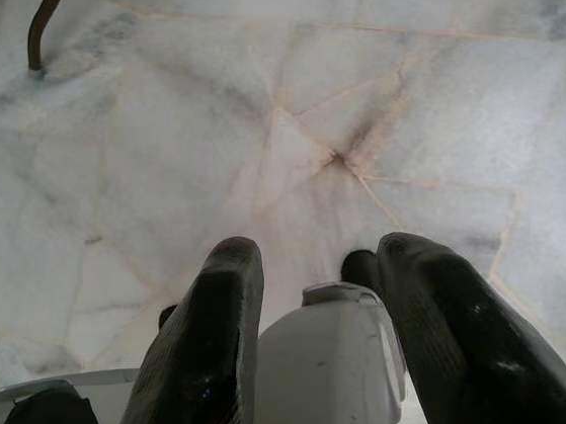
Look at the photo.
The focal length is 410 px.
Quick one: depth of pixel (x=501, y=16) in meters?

0.621 m.

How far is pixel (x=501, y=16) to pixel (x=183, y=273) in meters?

0.647 m.

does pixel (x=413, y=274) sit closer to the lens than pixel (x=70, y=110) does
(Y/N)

Y.

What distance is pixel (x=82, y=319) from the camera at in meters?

0.736 m.

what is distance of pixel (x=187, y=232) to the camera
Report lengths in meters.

0.701 m.

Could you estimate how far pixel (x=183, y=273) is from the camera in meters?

0.696 m.

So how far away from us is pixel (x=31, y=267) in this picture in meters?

0.777 m.

